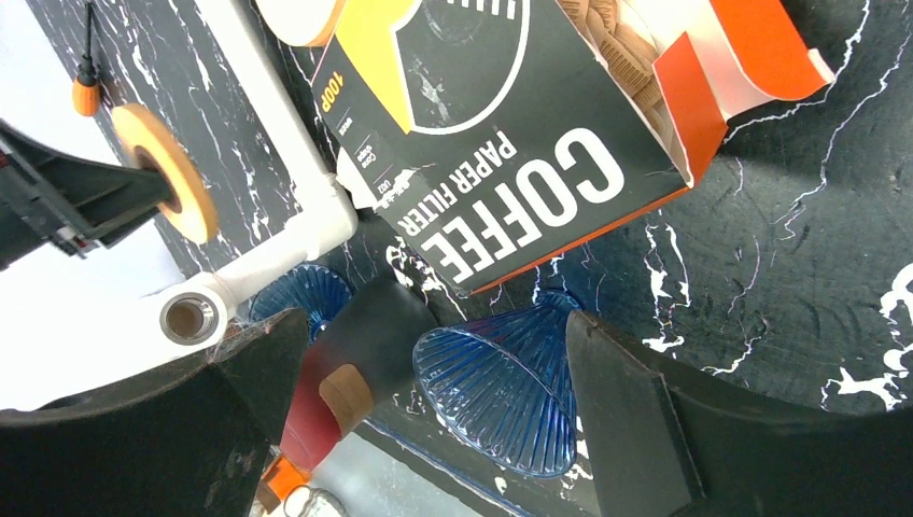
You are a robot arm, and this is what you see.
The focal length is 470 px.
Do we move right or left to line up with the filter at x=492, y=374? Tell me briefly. The filter at x=492, y=374? right.
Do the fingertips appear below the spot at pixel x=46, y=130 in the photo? Yes.
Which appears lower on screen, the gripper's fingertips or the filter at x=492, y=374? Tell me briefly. The filter at x=492, y=374 is lower in the shot.
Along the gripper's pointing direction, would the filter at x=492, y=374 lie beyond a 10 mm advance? Yes.
